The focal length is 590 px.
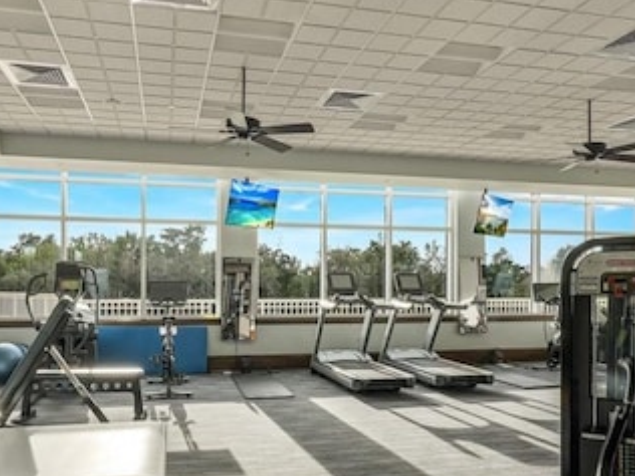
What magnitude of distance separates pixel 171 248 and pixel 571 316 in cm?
774

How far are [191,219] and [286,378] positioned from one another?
3.26 metres

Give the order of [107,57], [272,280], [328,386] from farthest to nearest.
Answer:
[272,280] → [328,386] → [107,57]

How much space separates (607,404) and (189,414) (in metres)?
4.14

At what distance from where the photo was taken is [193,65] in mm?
5820

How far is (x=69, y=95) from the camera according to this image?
22.0 ft

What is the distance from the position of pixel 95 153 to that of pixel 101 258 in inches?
78.7

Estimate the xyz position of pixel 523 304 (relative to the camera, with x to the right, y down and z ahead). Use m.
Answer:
(4.03, 1.35, 11.86)

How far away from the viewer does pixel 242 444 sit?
4938 millimetres

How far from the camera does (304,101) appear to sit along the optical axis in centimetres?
707

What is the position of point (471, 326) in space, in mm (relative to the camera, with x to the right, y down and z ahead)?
(2753, 1632, 10780)

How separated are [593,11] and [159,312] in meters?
7.57

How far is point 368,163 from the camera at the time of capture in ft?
32.0

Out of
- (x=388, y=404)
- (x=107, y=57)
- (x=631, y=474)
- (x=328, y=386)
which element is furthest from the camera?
(x=328, y=386)

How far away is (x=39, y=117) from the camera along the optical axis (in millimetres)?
7524

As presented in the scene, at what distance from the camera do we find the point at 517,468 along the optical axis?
4.36 m

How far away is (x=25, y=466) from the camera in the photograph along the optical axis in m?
2.66

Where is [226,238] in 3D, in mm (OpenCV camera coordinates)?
(-1588, 27, 10089)

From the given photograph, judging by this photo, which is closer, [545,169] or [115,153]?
[115,153]

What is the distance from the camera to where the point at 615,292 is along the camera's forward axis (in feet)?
10.8

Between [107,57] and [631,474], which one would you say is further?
[107,57]

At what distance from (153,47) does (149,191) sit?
4.96 m

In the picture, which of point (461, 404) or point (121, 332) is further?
point (121, 332)
